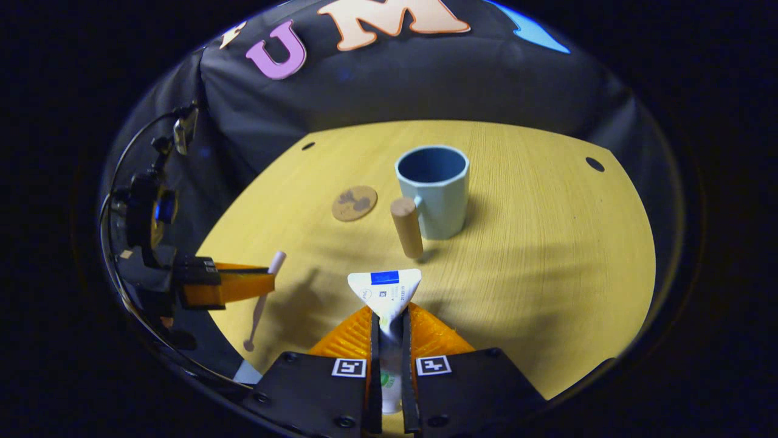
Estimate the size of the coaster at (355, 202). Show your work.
True size ≈ 8.3 cm
Edges: (333, 216), (374, 190)
Size in pixels = √((374 - 333)² + (216 - 190)²) = 49 px
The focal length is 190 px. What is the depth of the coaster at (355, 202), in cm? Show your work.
Depth = focal length × true size / size in pixels = 190 × 8.3 / 49 = 32.2 cm
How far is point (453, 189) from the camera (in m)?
0.173
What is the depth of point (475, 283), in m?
0.195
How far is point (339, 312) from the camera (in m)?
0.208
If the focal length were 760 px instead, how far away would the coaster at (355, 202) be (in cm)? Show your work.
Depth = focal length × true size / size in pixels = 760 × 8.3 / 49 = 128.7 cm
